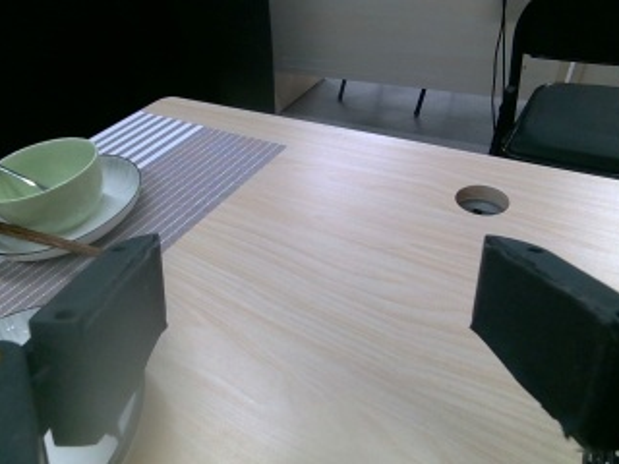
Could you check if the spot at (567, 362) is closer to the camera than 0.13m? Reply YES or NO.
YES.
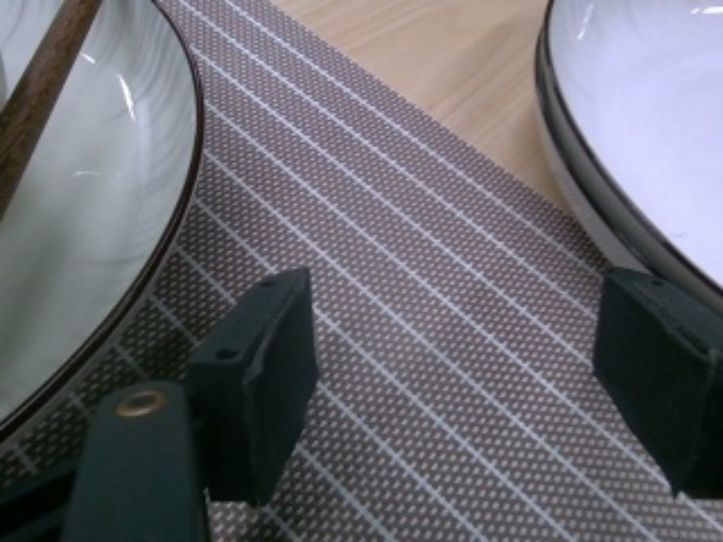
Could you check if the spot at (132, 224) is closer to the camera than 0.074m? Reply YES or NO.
NO.
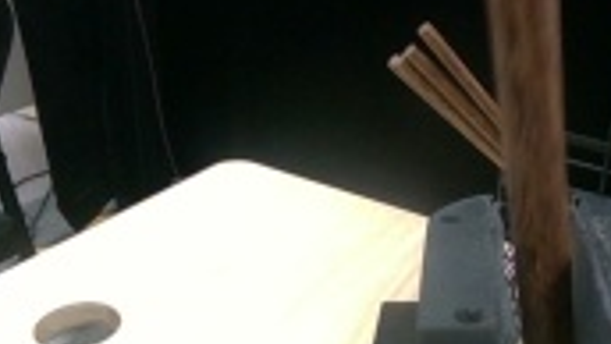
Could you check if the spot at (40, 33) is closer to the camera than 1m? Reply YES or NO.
NO.
